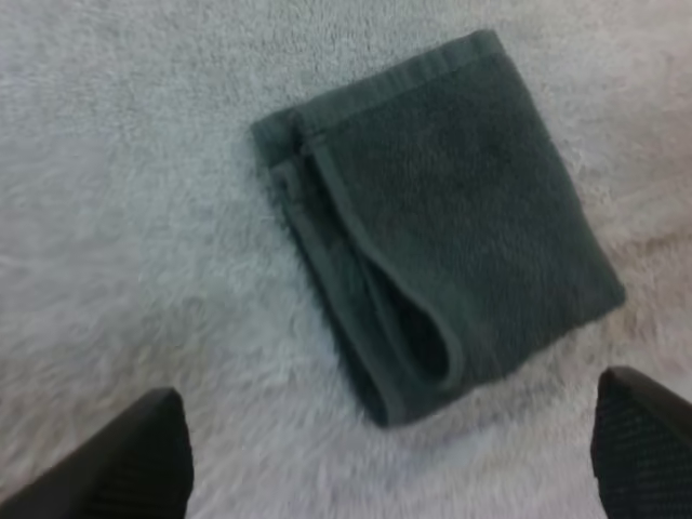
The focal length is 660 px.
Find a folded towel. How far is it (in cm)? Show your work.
Location: (434, 217)
Opposite edges: (363, 79), (507, 375)
Apparent size = √((507 - 363)² + (375 - 79)²) = 329 px
Real size ≈ 14.8 cm
Depth = focal length × real size / apparent size = 660 × 14.8 / 329 = 29.7 cm
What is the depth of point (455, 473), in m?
0.280
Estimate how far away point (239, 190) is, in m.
0.263
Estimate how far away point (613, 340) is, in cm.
34.2
